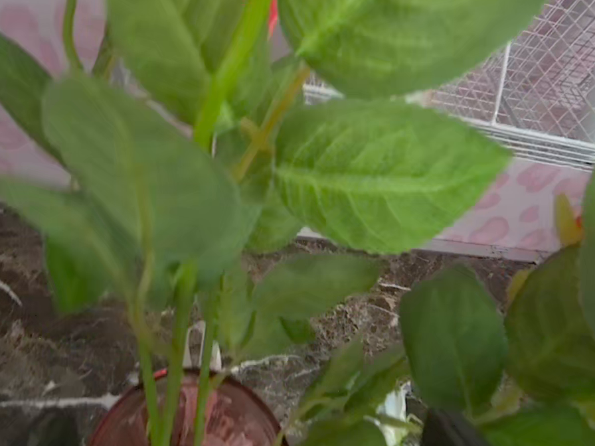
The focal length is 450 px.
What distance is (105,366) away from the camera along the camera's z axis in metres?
0.42

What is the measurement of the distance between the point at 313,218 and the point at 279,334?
12.7cm

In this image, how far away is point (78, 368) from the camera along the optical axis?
0.41 metres

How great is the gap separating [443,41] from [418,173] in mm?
29

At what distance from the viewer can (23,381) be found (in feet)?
1.29

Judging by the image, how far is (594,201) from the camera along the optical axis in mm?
120

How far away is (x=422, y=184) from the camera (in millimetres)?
102

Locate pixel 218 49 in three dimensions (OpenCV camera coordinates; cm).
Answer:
(-1.7, -3.5, 9.1)

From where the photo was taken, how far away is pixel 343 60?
0.09 metres

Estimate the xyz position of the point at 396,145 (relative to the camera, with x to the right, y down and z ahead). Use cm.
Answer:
(2.1, -1.6, 10.0)

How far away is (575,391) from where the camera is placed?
137mm

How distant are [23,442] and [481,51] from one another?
0.343 ft

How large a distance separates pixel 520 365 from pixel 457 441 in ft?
0.22

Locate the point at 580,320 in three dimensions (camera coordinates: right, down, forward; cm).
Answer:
(7.7, 2.4, 13.6)

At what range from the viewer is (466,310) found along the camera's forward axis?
0.504 ft

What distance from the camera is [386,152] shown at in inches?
3.98
